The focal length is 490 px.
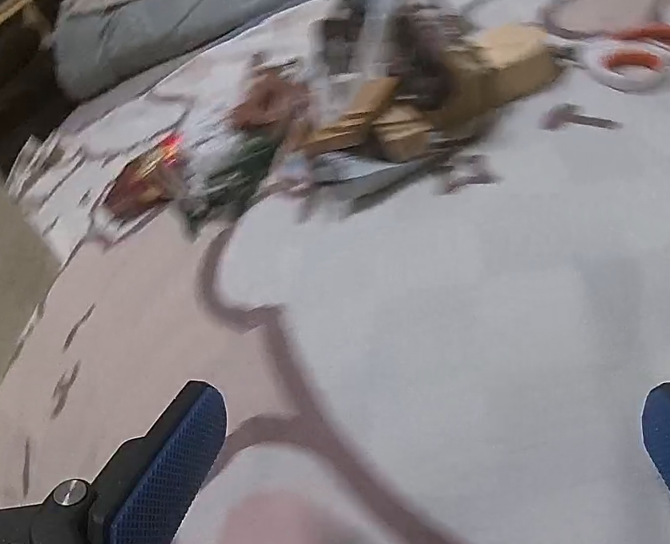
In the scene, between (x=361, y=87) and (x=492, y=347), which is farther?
(x=361, y=87)

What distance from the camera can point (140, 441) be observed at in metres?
0.091

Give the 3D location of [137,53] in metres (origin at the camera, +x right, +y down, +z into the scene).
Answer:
(-0.383, -0.388, 0.802)

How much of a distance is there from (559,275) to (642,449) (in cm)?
6.6

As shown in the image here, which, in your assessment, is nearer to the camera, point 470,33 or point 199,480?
point 199,480

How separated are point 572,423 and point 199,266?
20.9 centimetres

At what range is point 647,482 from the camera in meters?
0.097

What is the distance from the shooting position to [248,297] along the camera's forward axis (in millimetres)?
227

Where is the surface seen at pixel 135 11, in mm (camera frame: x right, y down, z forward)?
(-387, -457, 764)

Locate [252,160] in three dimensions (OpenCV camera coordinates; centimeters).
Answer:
(-5.2, -6.7, 29.5)

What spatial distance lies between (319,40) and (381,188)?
11.0 cm

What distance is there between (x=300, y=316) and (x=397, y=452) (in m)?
0.076

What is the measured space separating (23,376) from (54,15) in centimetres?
107.2

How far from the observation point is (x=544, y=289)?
15.0 cm

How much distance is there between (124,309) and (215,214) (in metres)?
0.082

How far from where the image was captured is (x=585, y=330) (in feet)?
0.436

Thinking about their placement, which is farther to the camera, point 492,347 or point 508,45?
point 508,45

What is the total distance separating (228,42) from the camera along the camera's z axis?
1.615ft

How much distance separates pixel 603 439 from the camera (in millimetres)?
110

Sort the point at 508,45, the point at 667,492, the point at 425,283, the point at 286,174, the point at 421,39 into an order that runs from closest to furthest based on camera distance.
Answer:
the point at 667,492
the point at 425,283
the point at 421,39
the point at 508,45
the point at 286,174

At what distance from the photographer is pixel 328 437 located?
0.511 feet

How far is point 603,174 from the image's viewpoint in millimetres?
167

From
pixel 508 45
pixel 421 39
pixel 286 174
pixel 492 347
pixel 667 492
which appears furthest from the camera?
pixel 286 174
